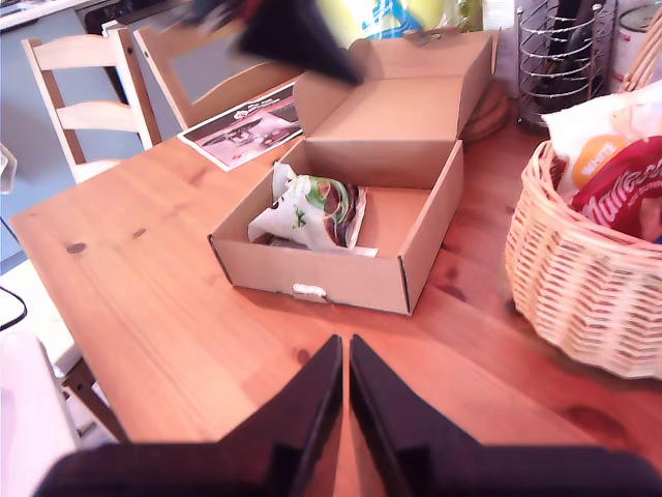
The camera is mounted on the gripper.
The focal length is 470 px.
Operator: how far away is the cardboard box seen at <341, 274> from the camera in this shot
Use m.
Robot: I'd estimate 0.388 metres.
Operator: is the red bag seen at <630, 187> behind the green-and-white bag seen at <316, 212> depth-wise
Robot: No
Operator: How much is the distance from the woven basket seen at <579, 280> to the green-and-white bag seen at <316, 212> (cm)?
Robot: 25.6 centimetres
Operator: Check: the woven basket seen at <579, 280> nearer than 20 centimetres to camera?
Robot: No
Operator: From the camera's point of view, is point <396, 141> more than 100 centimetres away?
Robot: No
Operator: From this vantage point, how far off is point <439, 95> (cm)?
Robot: The depth is 61.1 centimetres.
